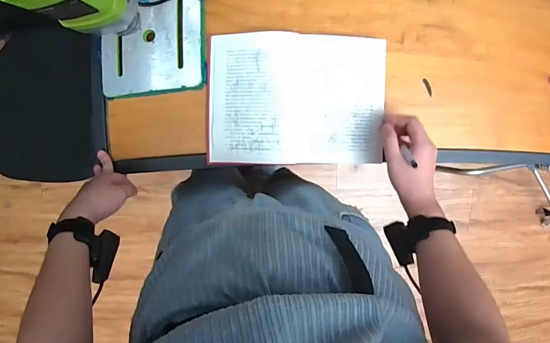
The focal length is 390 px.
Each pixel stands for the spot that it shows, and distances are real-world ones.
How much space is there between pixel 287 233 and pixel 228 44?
351 mm

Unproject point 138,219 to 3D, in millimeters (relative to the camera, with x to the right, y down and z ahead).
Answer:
(-545, 179, 1475)

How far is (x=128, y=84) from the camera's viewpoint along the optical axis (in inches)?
23.49

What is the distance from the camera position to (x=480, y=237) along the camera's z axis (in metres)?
1.587

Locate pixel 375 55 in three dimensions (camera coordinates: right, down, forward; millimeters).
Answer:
(160, -194, 605)

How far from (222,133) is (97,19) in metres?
0.325

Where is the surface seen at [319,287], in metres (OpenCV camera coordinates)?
(0.042, 0.111, 0.358)

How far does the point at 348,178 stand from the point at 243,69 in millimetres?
1047

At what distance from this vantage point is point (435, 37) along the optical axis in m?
0.637

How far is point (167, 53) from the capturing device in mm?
591

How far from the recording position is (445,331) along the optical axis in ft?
1.410

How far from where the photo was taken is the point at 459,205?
1529 mm

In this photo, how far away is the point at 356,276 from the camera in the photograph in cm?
37.4

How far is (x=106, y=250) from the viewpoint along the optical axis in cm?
48.8

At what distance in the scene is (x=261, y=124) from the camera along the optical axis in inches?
24.22

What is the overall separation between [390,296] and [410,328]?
40mm
